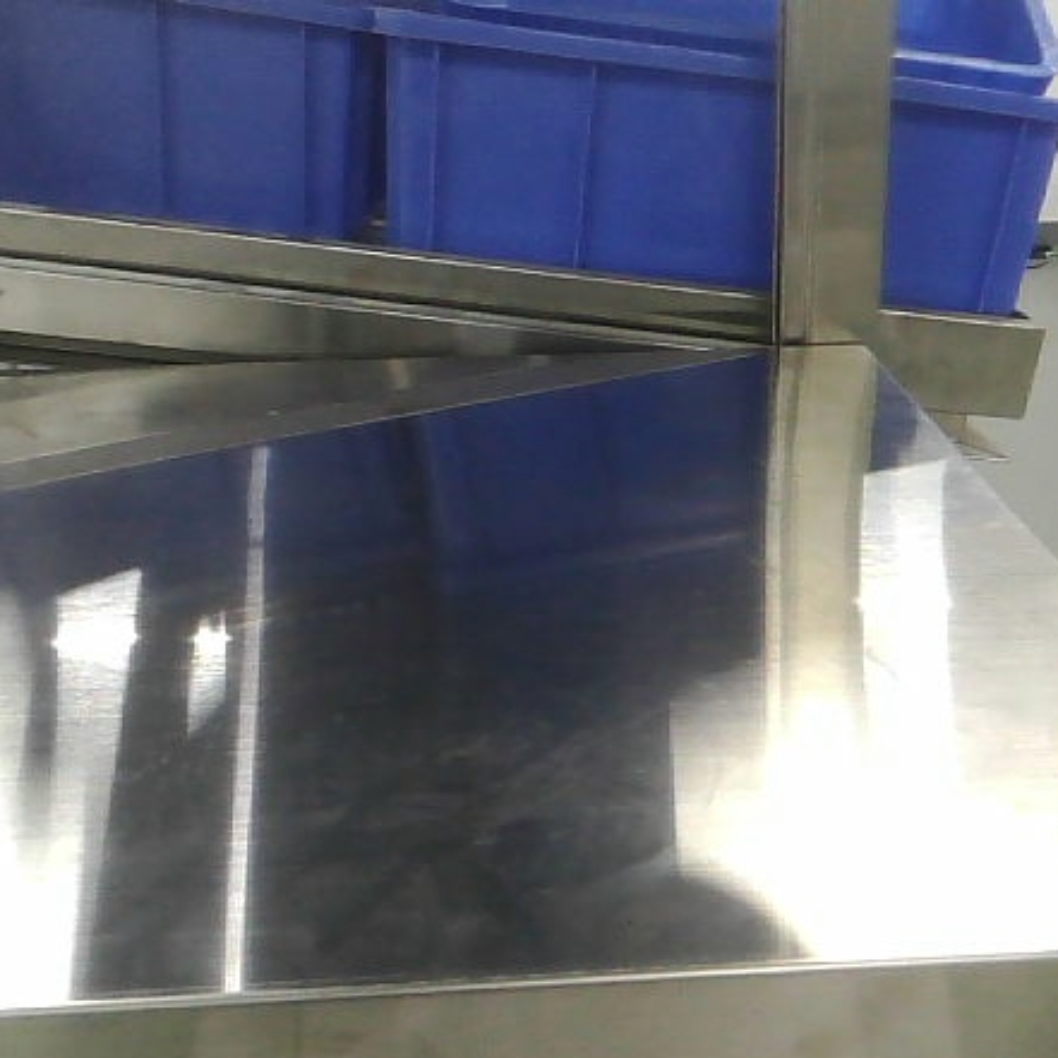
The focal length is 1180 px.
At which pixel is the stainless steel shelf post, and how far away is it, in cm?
(838, 58), 70.7 cm
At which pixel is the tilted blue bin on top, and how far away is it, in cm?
(1025, 56), 83.2 cm
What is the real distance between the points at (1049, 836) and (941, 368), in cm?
58.0
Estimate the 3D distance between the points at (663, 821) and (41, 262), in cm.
66.0
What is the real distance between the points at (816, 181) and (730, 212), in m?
0.094
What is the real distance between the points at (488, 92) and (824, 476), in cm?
33.8
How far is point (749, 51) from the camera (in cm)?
77.9
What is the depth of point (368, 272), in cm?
78.1
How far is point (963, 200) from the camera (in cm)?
82.4
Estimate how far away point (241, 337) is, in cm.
75.3
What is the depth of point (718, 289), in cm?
82.3
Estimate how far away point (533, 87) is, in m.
0.781
